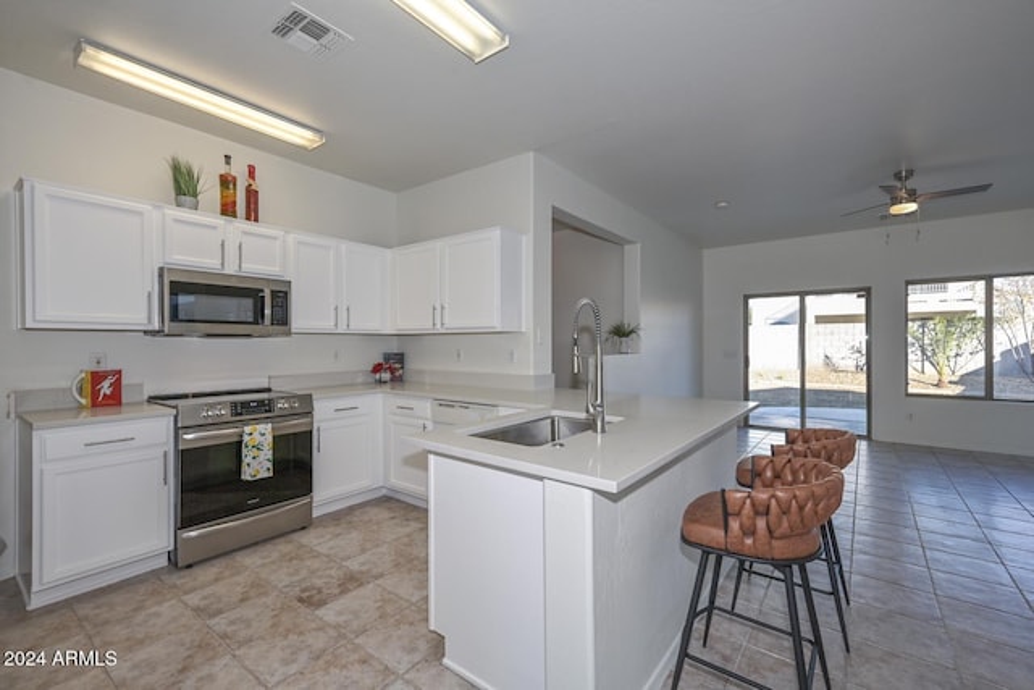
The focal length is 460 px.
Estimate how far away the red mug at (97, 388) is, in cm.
275.2
